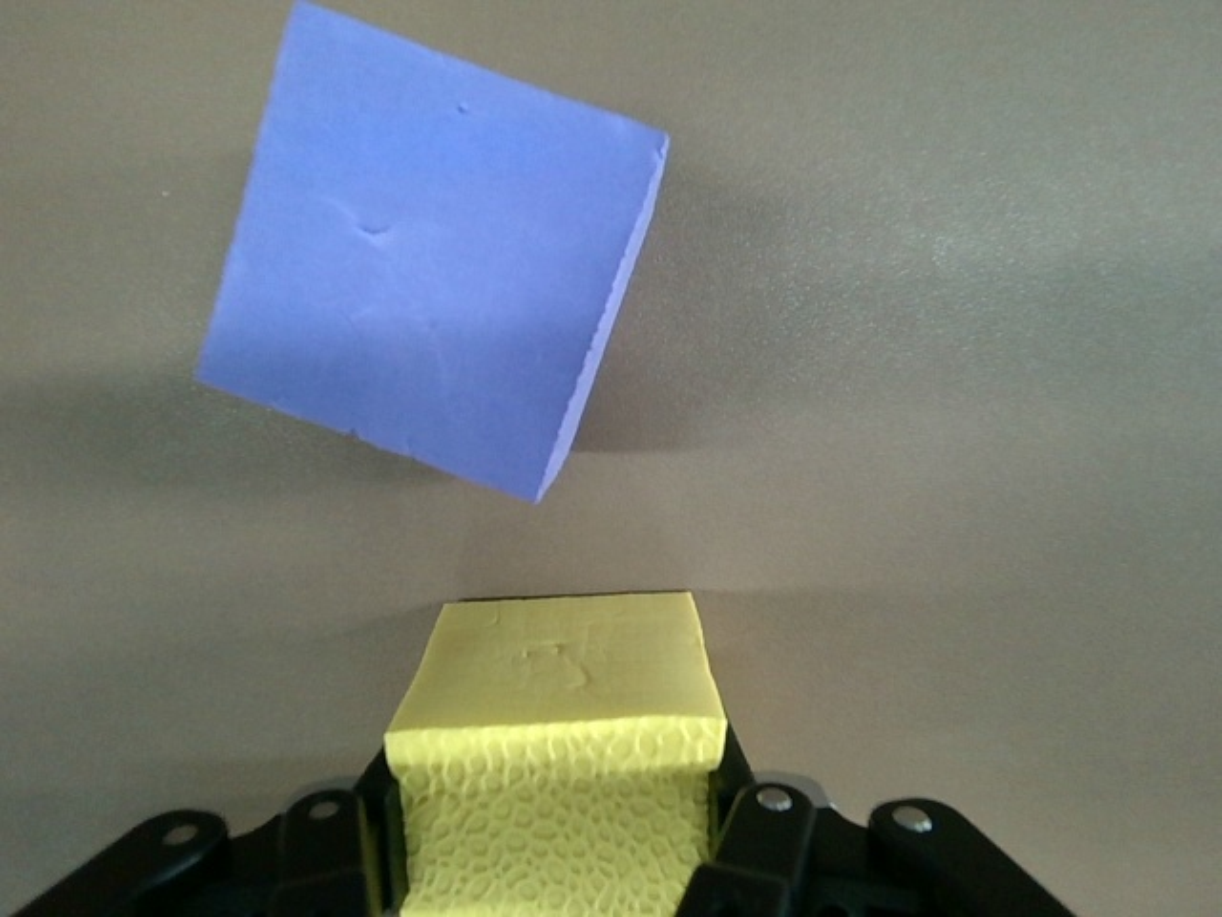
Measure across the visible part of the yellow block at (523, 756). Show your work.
Real span ~ 5.6 cm
Edges: (388, 760), (720, 752)
Apparent span = sqrt((720 - 388)**2 + (760 - 752)**2) = 332 px
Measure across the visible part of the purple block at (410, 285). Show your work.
Real span ~ 5.8 cm
Edges: (358, 436), (486, 72)
Apparent span = sqrt((486 - 358)**2 + (436 - 72)**2) = 386 px
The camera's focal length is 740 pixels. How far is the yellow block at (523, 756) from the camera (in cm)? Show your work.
Depth = focal length * real span / apparent span = 740 * 5.6 / 332 = 12.5 cm
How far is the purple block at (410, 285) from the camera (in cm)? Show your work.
Depth = focal length * real span / apparent span = 740 * 5.8 / 386 = 11.1 cm
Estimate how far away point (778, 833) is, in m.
0.105
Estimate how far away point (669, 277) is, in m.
0.172
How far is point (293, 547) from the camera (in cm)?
18.2
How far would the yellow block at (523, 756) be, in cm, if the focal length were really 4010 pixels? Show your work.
Depth = focal length * real span / apparent span = 4010 * 5.6 / 332 = 67.6 cm
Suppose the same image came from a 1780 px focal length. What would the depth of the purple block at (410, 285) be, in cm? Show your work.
Depth = focal length * real span / apparent span = 1780 * 5.8 / 386 = 26.7 cm
